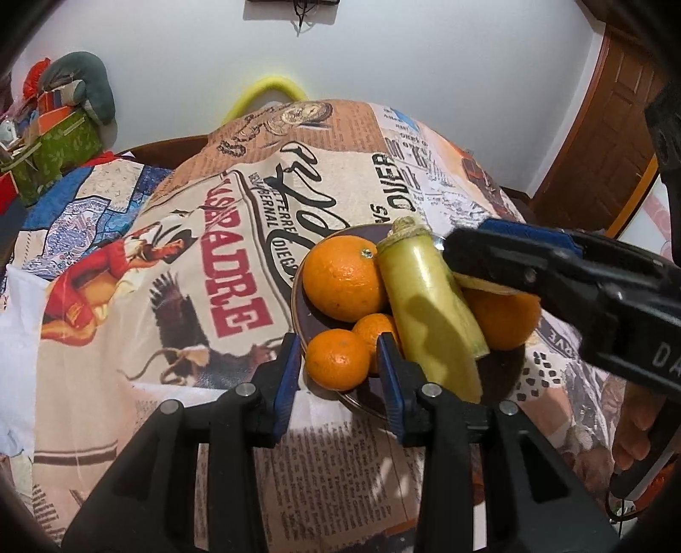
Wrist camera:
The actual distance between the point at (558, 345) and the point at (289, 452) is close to 26.8 centimetres.
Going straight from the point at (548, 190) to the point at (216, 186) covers 231.2 centimetres.
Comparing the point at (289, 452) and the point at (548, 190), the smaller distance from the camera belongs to the point at (289, 452).
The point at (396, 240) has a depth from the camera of 14.4 centimetres.
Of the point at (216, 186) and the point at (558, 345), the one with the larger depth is the point at (216, 186).
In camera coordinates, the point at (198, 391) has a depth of 12.1 centimetres.
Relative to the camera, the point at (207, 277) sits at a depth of 17.4 centimetres.
